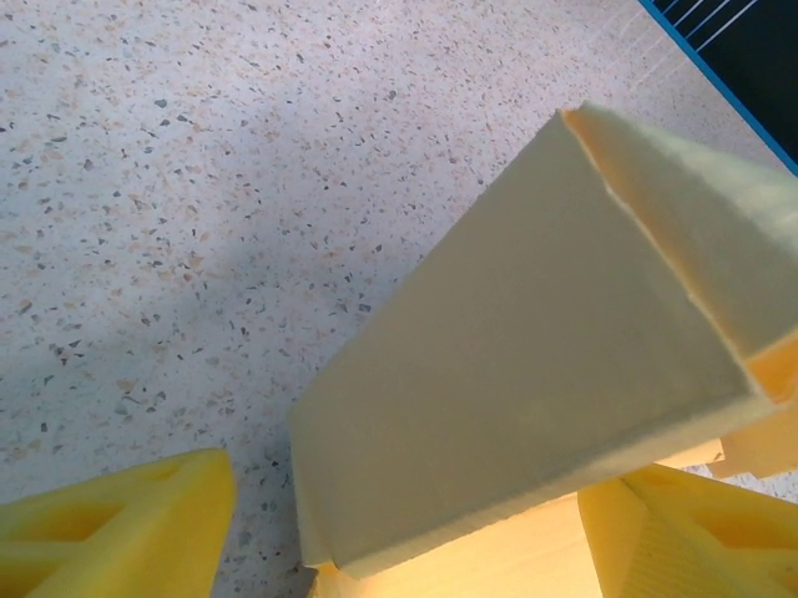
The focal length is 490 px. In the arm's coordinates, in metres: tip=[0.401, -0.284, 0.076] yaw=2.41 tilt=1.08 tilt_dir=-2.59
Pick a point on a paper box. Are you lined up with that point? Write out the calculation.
Paper box: pixel (524, 375)
Going straight down, the gripper lands at: (405, 476)
Error right in the picture ≈ -0.001 m
Error up in the picture ≈ 0.007 m
Picture right, in the arm's axes = (cos(yaw), sin(yaw)) = (cos(2.41), sin(2.41)) = (-0.744, 0.668)
Picture up, in the arm's axes = (-sin(yaw), cos(yaw)) = (-0.668, -0.744)
Move = error right · picture right + error up · picture up = -0.001 · (-0.744, 0.668) + 0.007 · (-0.668, -0.744) = (-0.004, -0.006) m
Goal = tip + move = (0.401, -0.284) + (-0.004, -0.006) = (0.397, -0.290) m
Length of the move = √((-0.004)² + (-0.006)²) = 0.007 m
Lined up (within 0.02 m)? 0.007 < 0.02, so yes
